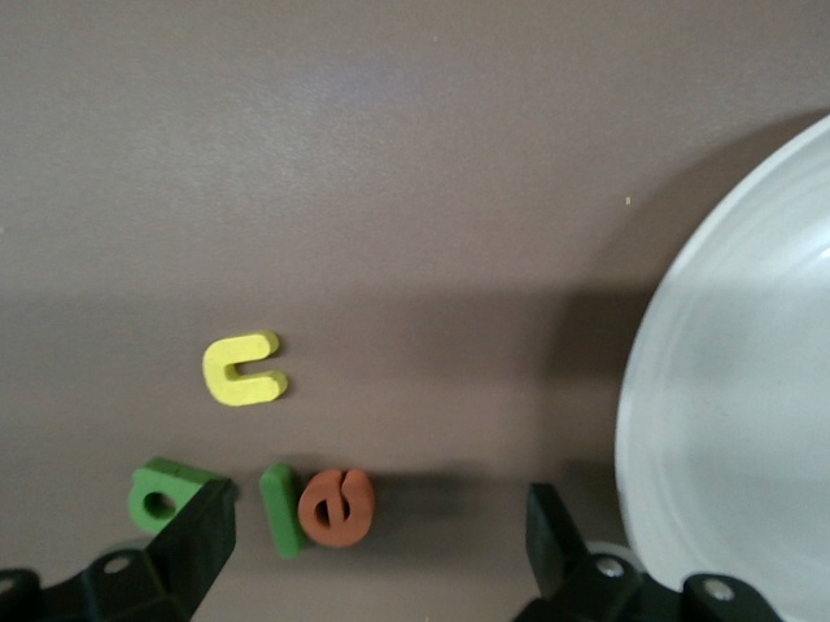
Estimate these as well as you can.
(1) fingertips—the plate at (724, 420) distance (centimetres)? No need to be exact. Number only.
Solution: 11
